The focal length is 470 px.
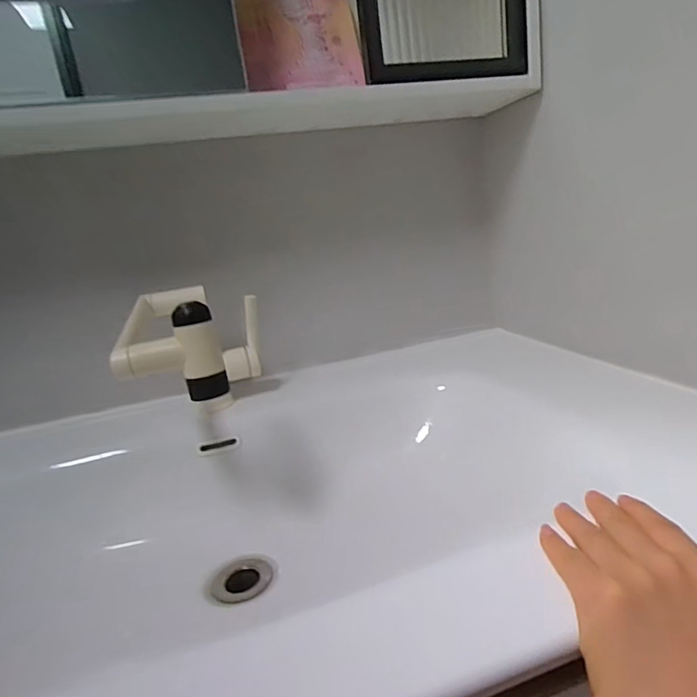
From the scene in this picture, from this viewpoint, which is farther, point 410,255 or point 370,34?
point 410,255

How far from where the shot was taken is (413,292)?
0.73m

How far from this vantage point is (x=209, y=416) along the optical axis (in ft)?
1.88

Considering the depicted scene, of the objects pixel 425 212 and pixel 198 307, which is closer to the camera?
pixel 198 307

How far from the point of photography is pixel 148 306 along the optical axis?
53.3 cm

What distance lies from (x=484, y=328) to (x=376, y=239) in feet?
0.72

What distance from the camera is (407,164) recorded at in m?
0.70

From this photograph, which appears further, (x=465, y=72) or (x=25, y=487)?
(x=465, y=72)

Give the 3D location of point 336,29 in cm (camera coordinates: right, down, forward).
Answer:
(-1.4, -38.5, 57.2)

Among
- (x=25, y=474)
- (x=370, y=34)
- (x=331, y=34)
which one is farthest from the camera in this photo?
(x=331, y=34)

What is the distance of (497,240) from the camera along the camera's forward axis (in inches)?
28.17

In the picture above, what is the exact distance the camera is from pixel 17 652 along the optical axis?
0.45 metres

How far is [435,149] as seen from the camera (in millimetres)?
693

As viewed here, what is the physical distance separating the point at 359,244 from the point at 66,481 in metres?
0.48

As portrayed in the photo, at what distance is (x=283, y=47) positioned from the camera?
1.823 feet

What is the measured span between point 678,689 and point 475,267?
610 mm

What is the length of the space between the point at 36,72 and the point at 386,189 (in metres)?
0.43

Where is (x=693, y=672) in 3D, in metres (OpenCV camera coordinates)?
(0.148, 0.139, 0.203)

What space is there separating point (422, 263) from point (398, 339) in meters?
0.12

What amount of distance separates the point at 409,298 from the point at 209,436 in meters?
0.36

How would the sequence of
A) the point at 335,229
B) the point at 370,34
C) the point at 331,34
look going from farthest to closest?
the point at 335,229
the point at 331,34
the point at 370,34

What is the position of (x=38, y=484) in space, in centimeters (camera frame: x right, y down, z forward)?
(-27.5, 12.1, 41.9)

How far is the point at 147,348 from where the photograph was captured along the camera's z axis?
438mm
